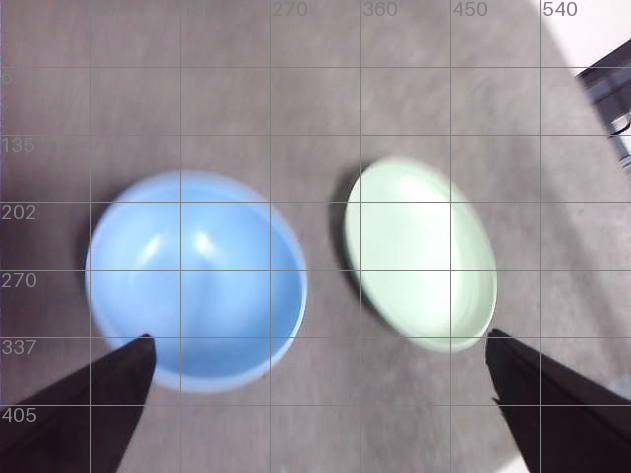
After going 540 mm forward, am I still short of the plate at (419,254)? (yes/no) No.
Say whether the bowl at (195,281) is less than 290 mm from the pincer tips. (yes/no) Yes.
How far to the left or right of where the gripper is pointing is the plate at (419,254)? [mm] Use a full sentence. Measured sideways from the fingers, the position of the plate at (419,254) is 99 mm to the right.
